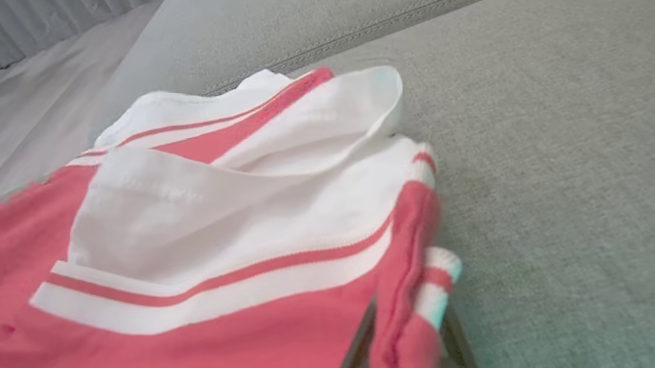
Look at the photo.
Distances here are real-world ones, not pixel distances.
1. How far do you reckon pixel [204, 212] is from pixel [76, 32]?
3.965 m.
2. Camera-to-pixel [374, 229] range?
0.131 m.
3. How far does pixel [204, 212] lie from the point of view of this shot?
0.167 m.
